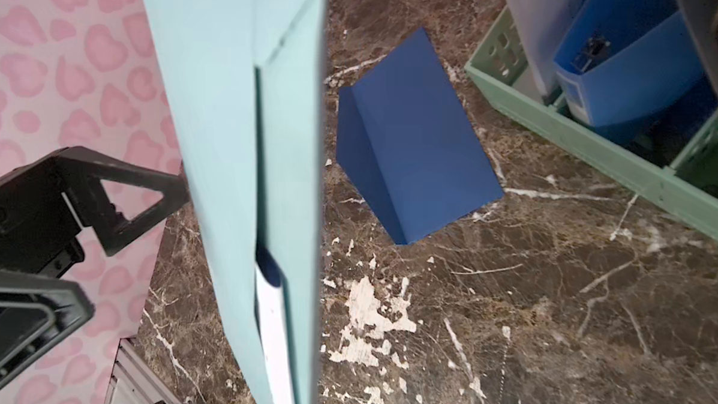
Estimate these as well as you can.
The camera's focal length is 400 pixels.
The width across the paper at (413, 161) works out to 14.1 cm.
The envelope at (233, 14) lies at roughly 7.5 cm from the camera.
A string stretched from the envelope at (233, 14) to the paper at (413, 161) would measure 41.3 cm.
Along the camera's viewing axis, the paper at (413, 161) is 46.3 cm out.
